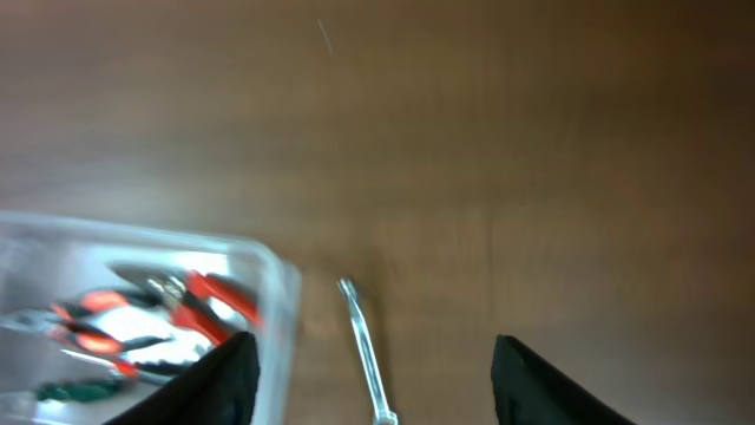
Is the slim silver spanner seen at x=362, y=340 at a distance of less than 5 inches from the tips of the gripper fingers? nope
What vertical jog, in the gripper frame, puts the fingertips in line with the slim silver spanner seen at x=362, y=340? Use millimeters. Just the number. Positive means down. 152
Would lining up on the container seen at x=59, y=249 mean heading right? nope
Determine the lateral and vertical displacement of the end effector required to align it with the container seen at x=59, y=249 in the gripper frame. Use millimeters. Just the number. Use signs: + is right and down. (-289, 104)
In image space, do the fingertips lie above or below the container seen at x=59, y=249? below
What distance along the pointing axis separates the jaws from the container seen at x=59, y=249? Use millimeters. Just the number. 226
